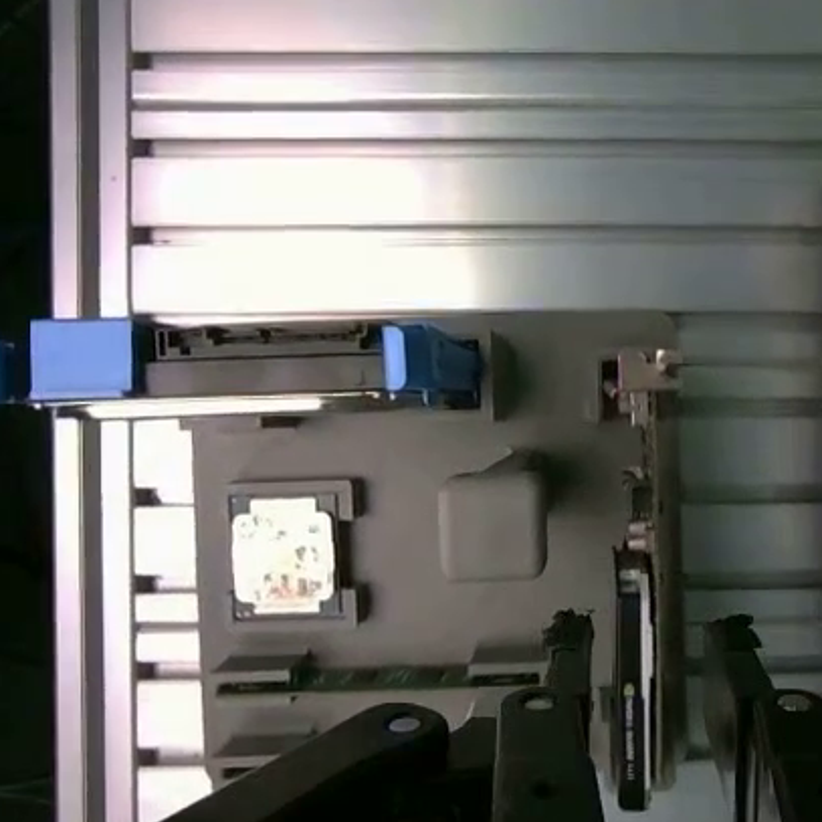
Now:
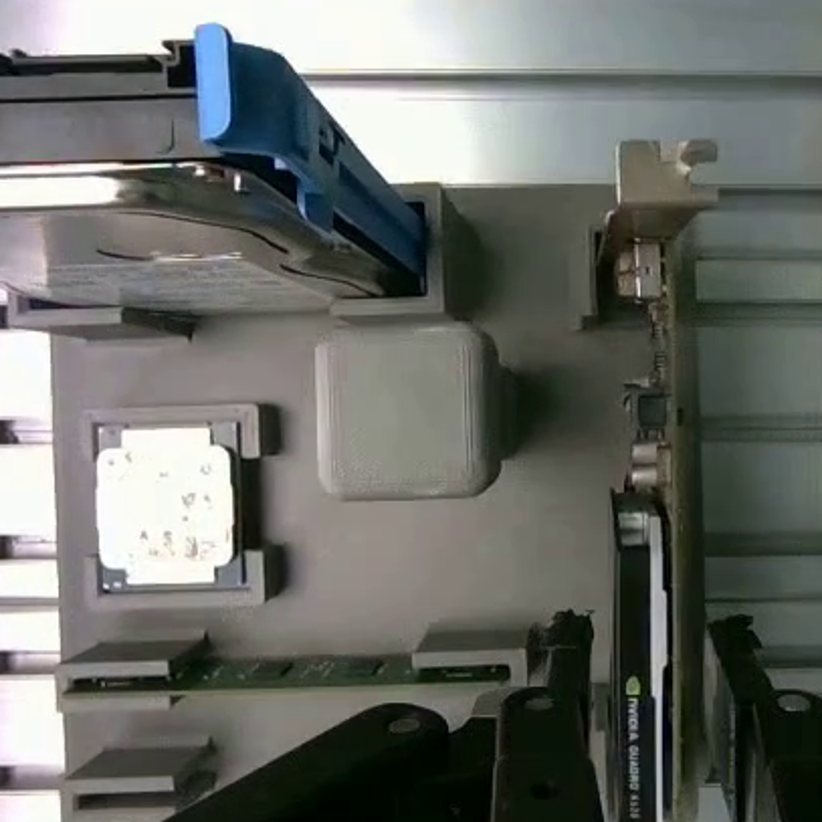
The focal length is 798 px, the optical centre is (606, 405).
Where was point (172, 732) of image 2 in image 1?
[283, 723]
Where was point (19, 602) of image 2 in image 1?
[164, 626]
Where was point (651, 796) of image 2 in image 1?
[641, 766]
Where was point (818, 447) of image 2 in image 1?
[769, 507]
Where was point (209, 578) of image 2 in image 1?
[315, 609]
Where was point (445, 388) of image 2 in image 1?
[518, 516]
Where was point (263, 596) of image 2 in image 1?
[355, 622]
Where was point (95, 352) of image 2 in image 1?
[226, 438]
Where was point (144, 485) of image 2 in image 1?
[267, 541]
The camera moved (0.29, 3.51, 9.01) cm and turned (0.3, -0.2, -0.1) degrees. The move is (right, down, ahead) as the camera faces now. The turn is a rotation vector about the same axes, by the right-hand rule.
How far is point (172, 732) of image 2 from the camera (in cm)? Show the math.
Same point in image 1: (283, 723)
Lens distortion: small
Corrected for the turn = (283, 723) rotated by (-0.3, 0.2, 0.1) degrees = (285, 727)
Disparity in x = 285 − 172 = 113 px
Pixels from centre = 285 − 606 = -321 px
Depth = (focal length × move right − pixels from centre × move ahead) / disparity = (798 × 0.29 − (-321) × 9.01) / 113 = (231.42 − (-2892.21)) / 113 = 3123.63 / 113 = 27.6 cm
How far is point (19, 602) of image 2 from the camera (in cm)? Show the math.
Same point in image 1: (164, 626)
Lens distortion: too large to triangulate
Estimated depth ≈ 27.9 cm
